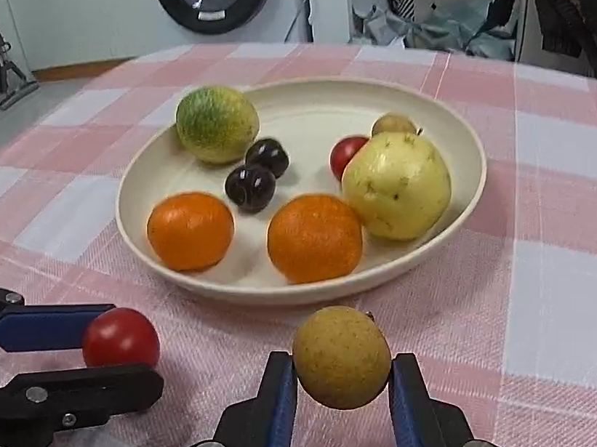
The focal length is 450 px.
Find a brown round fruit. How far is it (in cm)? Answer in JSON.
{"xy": [341, 359], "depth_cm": 10.6}
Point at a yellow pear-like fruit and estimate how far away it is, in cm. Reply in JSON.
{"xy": [395, 185], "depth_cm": 17.0}
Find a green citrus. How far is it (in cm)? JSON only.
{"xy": [217, 123], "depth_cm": 23.4}
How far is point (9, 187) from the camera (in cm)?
28.7
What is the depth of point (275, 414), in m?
0.09
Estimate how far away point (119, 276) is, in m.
0.20
